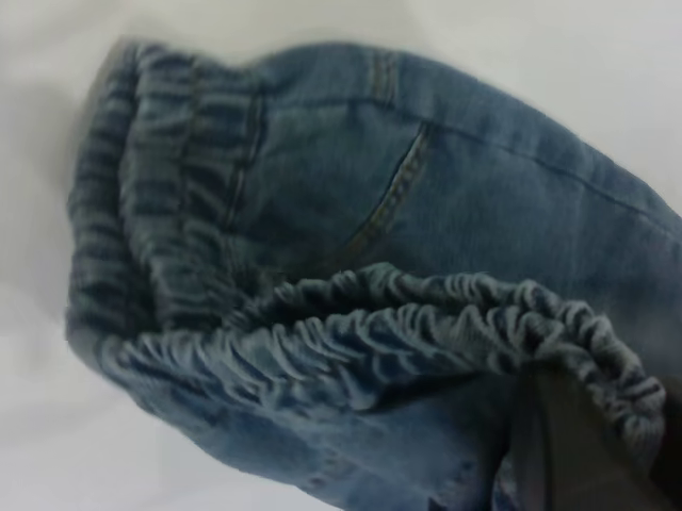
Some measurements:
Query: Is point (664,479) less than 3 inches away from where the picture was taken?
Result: Nope.
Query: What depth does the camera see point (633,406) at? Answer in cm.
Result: 10.8 centimetres.
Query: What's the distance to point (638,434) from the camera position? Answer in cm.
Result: 10.6 centimetres.
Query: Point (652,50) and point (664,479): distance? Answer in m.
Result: 0.352 metres.
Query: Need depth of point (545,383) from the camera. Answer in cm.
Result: 11.3 centimetres.
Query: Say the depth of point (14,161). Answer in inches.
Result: 8.5 inches.
